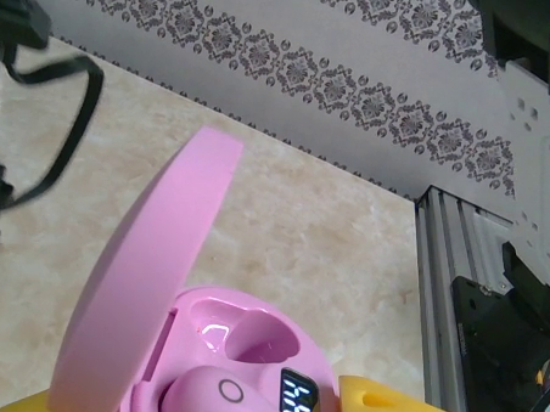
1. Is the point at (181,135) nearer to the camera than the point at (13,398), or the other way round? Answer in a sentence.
Comparing the point at (13,398) and the point at (181,135), the smaller distance from the camera belongs to the point at (13,398).
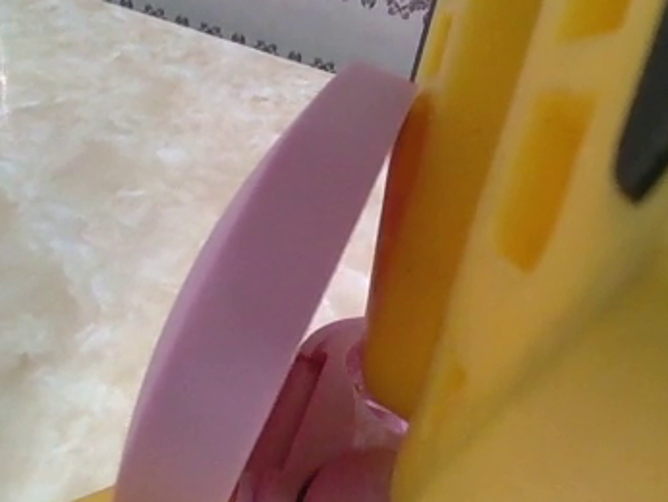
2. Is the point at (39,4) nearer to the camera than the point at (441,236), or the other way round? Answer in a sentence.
Comparing the point at (441,236) and the point at (39,4), the smaller distance from the camera belongs to the point at (441,236).
